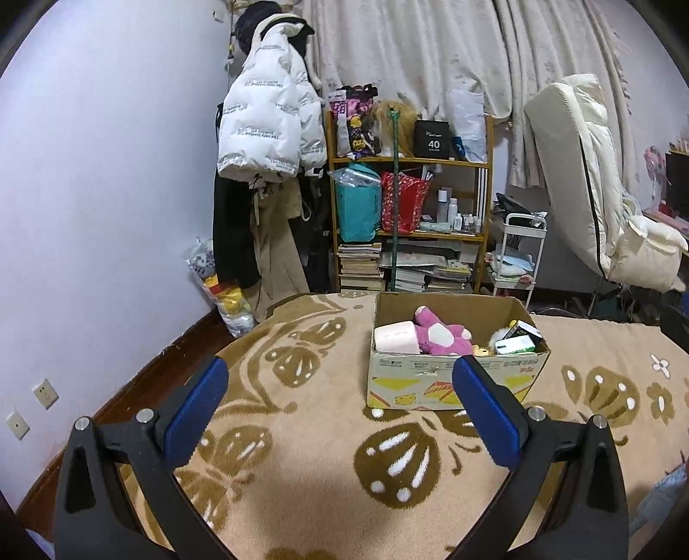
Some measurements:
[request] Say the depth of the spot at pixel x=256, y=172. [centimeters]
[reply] 81.2
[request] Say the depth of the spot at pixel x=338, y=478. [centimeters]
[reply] 24.9
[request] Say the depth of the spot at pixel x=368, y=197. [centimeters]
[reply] 103.1
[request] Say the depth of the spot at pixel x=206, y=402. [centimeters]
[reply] 8.0
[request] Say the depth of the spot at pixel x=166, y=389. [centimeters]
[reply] 93.6
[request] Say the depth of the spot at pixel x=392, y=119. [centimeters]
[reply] 94.1
